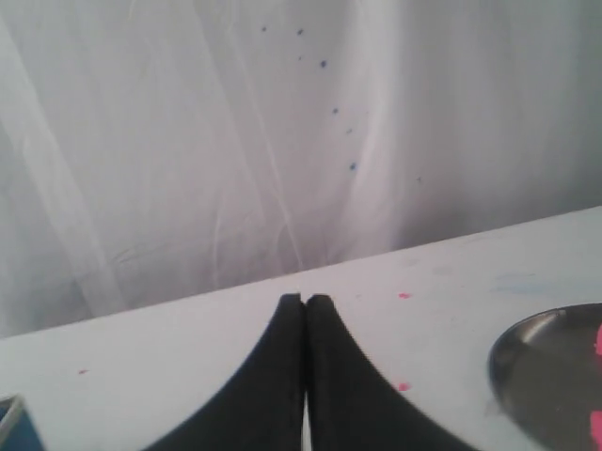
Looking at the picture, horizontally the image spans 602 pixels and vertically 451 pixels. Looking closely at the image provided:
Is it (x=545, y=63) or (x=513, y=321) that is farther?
(x=545, y=63)

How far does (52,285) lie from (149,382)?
37.8 centimetres

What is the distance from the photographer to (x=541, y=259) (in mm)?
677

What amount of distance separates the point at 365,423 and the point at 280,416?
12 mm

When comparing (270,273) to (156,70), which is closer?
(156,70)

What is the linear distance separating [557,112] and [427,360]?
1.896ft

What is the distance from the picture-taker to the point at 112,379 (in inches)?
21.63

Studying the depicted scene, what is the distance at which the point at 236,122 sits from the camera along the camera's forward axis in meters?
0.787

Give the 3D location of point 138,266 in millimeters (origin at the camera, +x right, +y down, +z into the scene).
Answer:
(-282, 109, 817)

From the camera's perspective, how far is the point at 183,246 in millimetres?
823

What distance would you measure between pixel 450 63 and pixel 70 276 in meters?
0.749

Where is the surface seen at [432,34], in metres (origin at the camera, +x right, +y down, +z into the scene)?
(0.224, -0.288, 0.787)

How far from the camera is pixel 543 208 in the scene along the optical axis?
2.890 ft

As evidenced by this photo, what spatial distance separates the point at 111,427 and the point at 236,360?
0.471ft

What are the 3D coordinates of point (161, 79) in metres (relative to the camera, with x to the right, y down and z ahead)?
(-0.222, -0.201, 0.748)

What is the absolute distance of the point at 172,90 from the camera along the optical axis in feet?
2.477

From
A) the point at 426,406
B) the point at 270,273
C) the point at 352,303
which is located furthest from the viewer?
the point at 270,273

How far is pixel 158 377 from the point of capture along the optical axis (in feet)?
1.756

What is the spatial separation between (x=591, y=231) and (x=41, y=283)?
91.1 cm

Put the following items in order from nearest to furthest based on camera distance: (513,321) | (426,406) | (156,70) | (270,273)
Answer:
(426,406), (513,321), (156,70), (270,273)

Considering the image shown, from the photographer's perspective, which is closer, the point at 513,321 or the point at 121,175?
the point at 513,321

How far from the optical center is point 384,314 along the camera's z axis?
0.592 metres

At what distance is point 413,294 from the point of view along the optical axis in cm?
63.2
